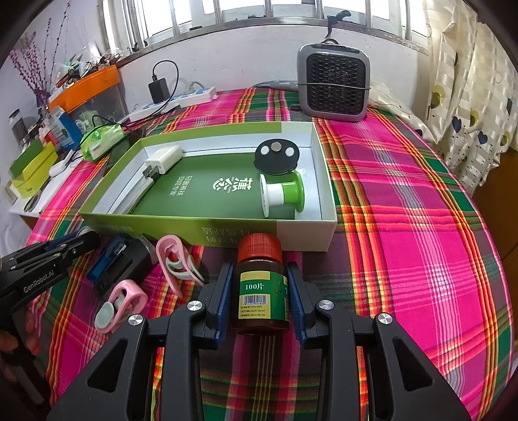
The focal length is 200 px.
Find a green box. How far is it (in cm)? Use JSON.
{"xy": [311, 228], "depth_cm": 11.8}
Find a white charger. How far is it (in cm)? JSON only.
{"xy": [166, 157], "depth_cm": 21.3}
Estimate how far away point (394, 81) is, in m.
0.380
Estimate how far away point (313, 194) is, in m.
0.175
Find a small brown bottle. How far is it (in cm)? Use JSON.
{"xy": [259, 285], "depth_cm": 9.2}
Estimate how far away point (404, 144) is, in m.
0.235
